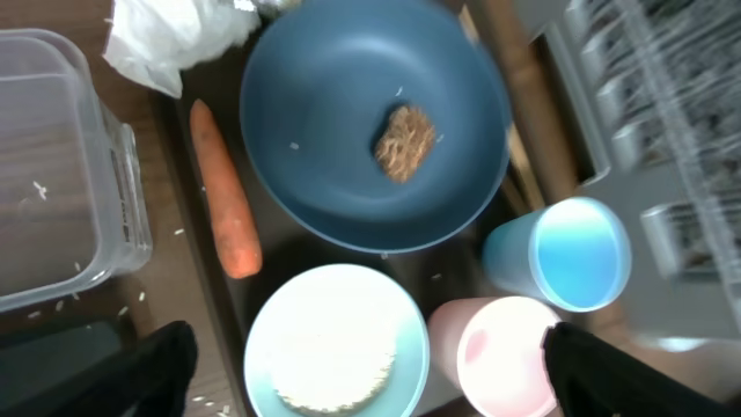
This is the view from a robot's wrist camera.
Because of the tissue, which side of the frame is the safe lane, left or right?
Answer: right
Measuring sideways from the carrot, which edge of the frame, left or right, could a ruler reach only in the longest distance?
Answer: right
If you index the photo as a matrix with rows counted from the top, does the carrot sit in an earlier row than the tissue?
Answer: no
Are both of these false from the camera's view: 'the tissue is right of the gripper' and 'the gripper is left of the tissue'?
Answer: yes
If a marble started at the carrot and rolled straight toward the left edge of the photo, would it cross the photo's centre line?
Answer: no
